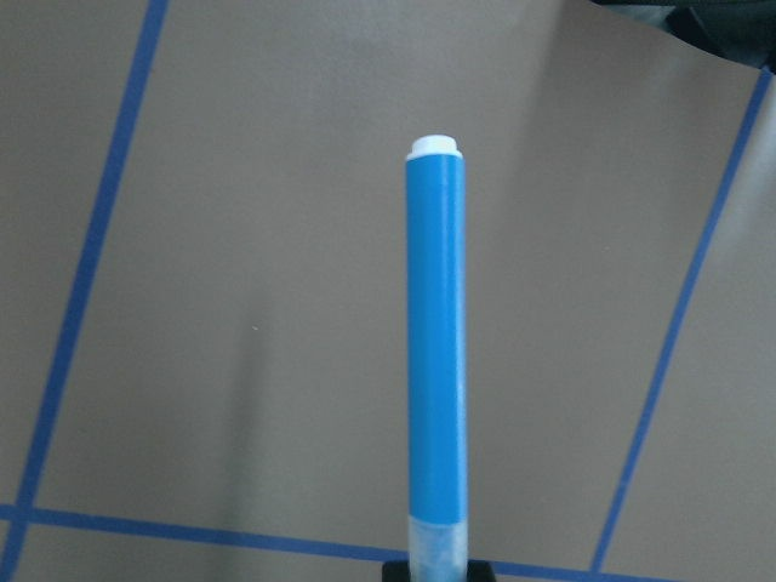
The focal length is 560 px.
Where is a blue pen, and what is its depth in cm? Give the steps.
Location: (434, 160)
Edges: (409, 359), (464, 358)
Apparent size = √((464 - 409)² + (359 - 358)²) = 55 px
True size ≈ 1.3 cm
Distance from the camera = focal length × true size / apparent size = 560 × 1.3 / 55 = 13.2 cm
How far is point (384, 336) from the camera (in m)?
0.364
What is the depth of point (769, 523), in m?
0.462
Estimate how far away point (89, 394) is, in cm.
32.7
